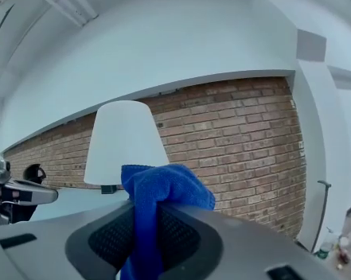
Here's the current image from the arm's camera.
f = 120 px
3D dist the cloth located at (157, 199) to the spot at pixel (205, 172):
750 mm
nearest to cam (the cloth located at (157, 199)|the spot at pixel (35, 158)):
The cloth located at (157, 199)
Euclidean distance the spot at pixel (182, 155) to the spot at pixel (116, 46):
1073 mm
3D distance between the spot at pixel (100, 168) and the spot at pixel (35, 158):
1964 mm
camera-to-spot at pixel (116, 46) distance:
815 mm
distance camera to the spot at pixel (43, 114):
850 mm
